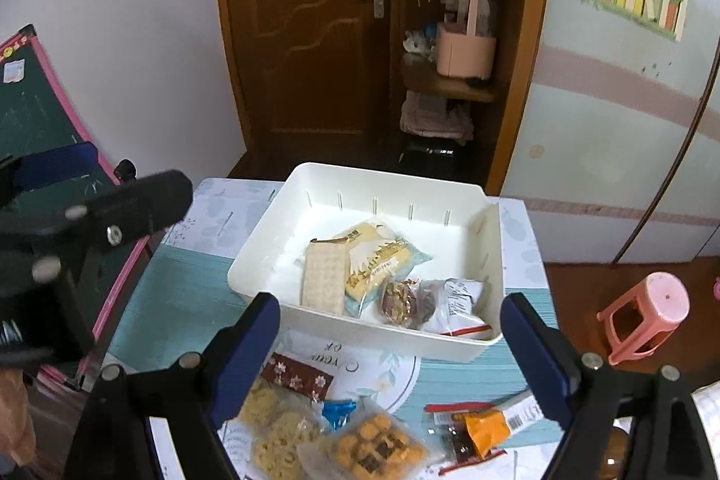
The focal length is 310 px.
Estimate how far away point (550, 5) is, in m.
0.584
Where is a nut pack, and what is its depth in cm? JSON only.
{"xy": [400, 301], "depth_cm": 37.6}
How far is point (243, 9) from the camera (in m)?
1.171
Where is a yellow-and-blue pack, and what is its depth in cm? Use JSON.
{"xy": [384, 262], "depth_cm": 41.0}
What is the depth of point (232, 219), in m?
0.509
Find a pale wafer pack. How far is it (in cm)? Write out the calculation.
Position in the image: (324, 282)
Endpoints: (303, 273), (345, 277)
Size in pixels = √((345 − 303)² + (277 − 273)²) = 42 px
True size ≈ 5.6 cm
Distance = focal length × true size / size in pixels = 310 × 5.6 / 42 = 41.3 cm
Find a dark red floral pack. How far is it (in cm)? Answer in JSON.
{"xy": [297, 376], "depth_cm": 30.9}
